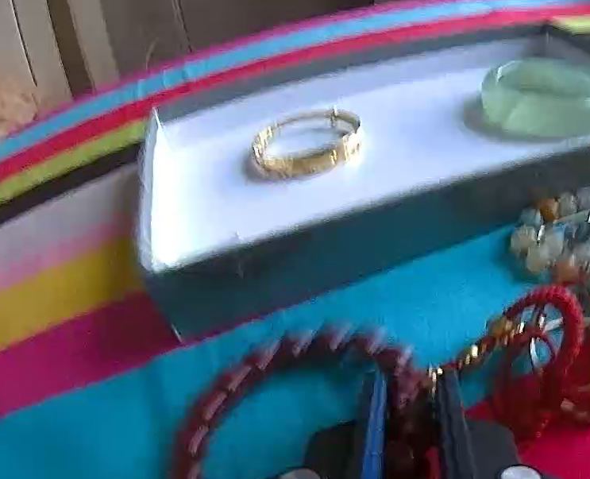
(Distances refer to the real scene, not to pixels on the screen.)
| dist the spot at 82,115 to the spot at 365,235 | 39 centimetres |
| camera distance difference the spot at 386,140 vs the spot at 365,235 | 9 centimetres |
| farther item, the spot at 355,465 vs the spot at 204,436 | the spot at 204,436 |
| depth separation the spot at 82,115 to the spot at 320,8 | 71 centimetres |
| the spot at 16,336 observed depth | 20 centimetres |
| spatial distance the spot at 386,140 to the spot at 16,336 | 21 centimetres |
